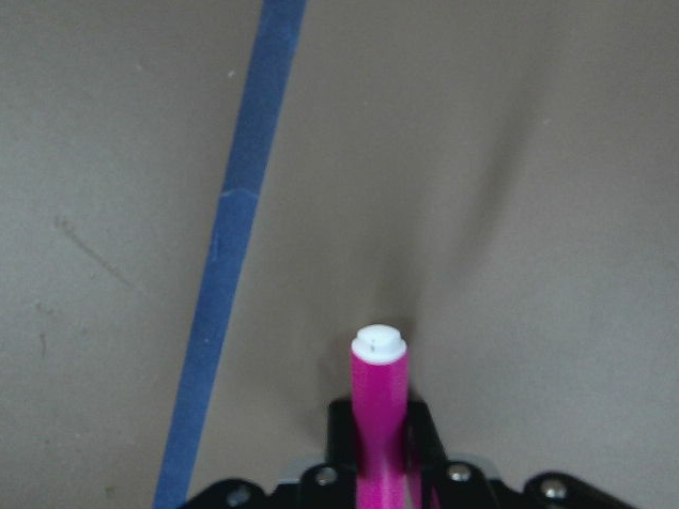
- how much farther point column 484, row 338 is than point column 469, row 26 (centimeters): 2.4
- lens-to-point column 186, row 78 distance (centimeters): 12.4
- point column 186, row 78 distance from point column 301, row 253 (centimeters): 5.3
- direct distance point column 150, row 140–point column 364, row 418 (centimeters): 9.4
- point column 469, row 26–point column 414, row 126 distance (centimeters): 2.7
- point column 364, row 418 depth from viewpoint (centimeters): 14.0
- sensor-to-point column 414, row 126 distance (centimeters): 12.7
- point column 150, row 140 z-depth (centimeters): 12.8
